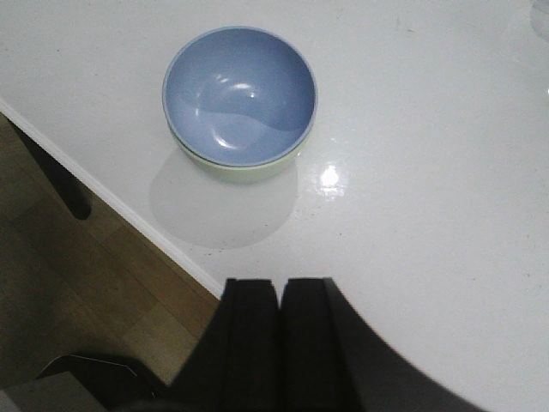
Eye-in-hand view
Question: Give the 3D distance separating the green bowl at (244, 169) and the blue bowl at (240, 93). Give it in cm. Leave out the unit.
Answer: 11.5

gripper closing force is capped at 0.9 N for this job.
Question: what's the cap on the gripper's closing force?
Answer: the closing force is capped at 0.9 N.

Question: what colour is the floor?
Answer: the floor is brown.

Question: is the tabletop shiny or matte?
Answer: it's shiny, with a bright light spot and a reflection showing on it.

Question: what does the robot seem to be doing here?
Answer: it looks like it's working with the stacked bowls on the table, though the exact task isn't clear.

Question: Which object, point (351, 38) or the blue bowl at (240, 93), has more distance to the camera?
Answer: point (351, 38)

